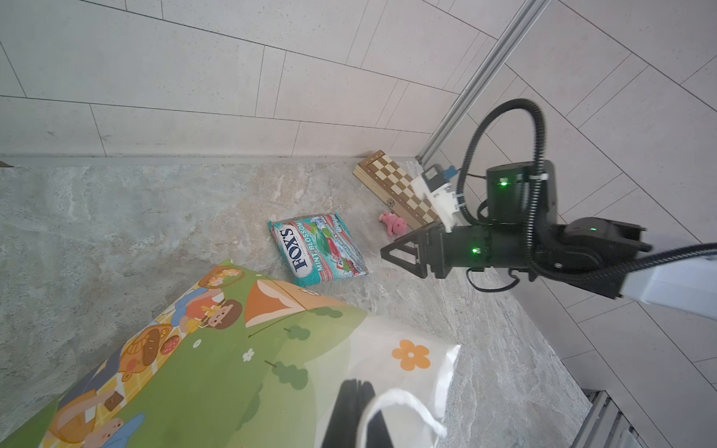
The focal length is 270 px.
Tell me the depth offset from the surface at (55, 33) to the folded wooden chessboard seen at (396, 185).
A) 14.1 inches B) 8.6 inches
Answer: A
What's the distance from my viewpoint to the surface at (62, 295)?
A) 4.9 inches B) 7.5 inches C) 3.2 inches D) 11.6 inches
Answer: D
How much distance separates the camera from the surface at (159, 345)?
A) 9.4 inches B) 15.1 inches
Answer: A
Let me know the depth of the surface at (639, 169).
A) 21.7 inches B) 11.2 inches
Answer: A
Q: distance between the surface at (55, 33) and the folded wooden chessboard seen at (396, 185)?
A) 36.3 inches B) 23.2 inches C) 14.8 inches
Answer: B
distance from the surface at (354, 264) to the surface at (329, 203)?
A) 3.2 inches B) 5.7 inches C) 1.8 inches
Answer: B
depth from camera for the surface at (315, 53)
A) 10.2 inches B) 19.5 inches
Answer: B
I want to know how far the surface at (354, 264) is from the camera.
A) 28.5 inches B) 19.8 inches
Answer: B
